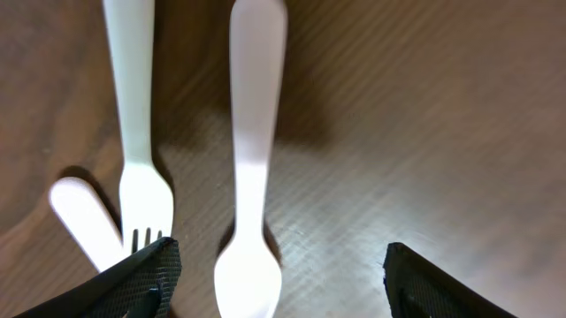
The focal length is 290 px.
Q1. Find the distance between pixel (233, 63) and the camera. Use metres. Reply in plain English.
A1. Pixel (233, 63) sits 0.12 m from the camera.

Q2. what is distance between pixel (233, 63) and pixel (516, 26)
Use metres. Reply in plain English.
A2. From pixel (233, 63) to pixel (516, 26) it is 0.12 m.

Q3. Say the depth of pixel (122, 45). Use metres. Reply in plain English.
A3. The z-distance from the camera to pixel (122, 45) is 0.12 m.

